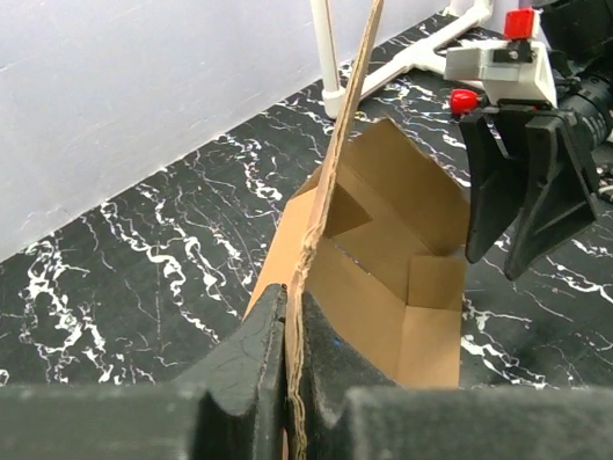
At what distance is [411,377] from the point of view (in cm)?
48.1

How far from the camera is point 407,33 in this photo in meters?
0.957

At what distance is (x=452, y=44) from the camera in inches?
35.50

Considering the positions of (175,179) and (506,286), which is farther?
(175,179)

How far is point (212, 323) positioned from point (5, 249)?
1.165 feet

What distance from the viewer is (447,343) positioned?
0.499m

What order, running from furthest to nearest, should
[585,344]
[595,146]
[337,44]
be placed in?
[337,44] > [585,344] > [595,146]

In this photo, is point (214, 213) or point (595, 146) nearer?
point (595, 146)

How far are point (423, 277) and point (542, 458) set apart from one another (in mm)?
505

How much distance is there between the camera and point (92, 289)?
2.078ft

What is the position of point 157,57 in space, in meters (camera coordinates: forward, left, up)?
(0.703, 0.211, 0.243)

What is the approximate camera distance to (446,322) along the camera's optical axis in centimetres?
51.8

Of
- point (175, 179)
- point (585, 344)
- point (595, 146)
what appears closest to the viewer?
point (595, 146)

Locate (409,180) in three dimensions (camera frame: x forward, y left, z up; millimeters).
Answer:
(483, -98, 48)

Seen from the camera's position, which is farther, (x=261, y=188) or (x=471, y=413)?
(x=261, y=188)

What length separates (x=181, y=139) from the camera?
790 millimetres

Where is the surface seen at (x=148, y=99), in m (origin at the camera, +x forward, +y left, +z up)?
(0.725, 0.229, 0.190)

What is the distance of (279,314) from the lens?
118 millimetres

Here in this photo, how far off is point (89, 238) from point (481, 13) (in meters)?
0.774

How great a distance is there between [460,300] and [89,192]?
54.3 centimetres

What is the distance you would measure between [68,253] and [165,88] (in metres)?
0.273

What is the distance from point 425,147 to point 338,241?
288 mm

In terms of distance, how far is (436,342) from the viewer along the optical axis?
1.651 feet
